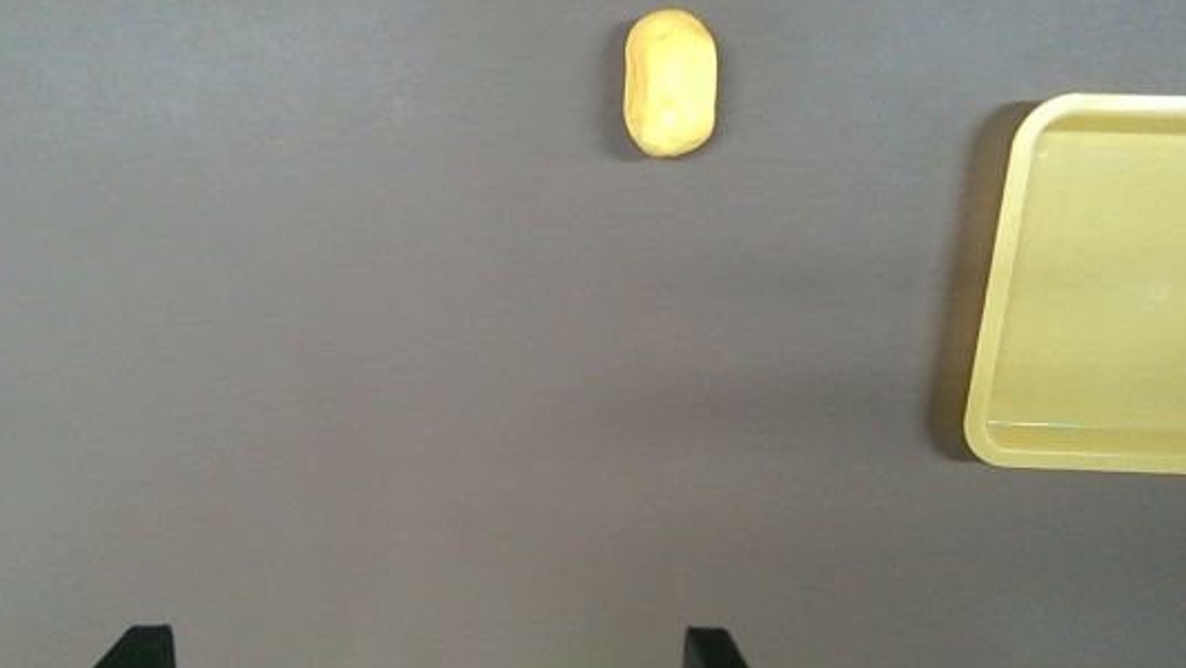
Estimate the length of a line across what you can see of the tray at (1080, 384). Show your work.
Actual size ≈ 26.4 cm
Edges: (1078, 94), (1078, 468)
Size in the image = 468 − 94 = 374 px
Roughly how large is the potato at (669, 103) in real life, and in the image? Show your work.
Actual size ≈ 9.2 cm
Edges: (667, 157), (674, 10)
Size in the image = √((674 − 667)² + (157 − 10)²) = 147 px
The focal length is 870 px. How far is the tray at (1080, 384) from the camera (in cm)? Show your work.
Distance from the camera = focal length × actual size / size in the image = 870 × 26.4 / 374 = 61.4 cm
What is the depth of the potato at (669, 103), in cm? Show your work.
Distance from the camera = focal length × actual size / size in the image = 870 × 9.2 / 147 = 54.4 cm
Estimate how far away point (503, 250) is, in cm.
63.0
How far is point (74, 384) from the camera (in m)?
0.675
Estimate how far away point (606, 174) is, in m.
0.613
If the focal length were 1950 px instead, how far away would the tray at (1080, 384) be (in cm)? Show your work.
Distance from the camera = focal length × actual size / size in the image = 1950 × 26.4 / 374 = 137.6 cm
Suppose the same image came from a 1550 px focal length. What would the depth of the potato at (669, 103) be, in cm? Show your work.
Distance from the camera = focal length × actual size / size in the image = 1550 × 9.2 / 147 = 97.0 cm
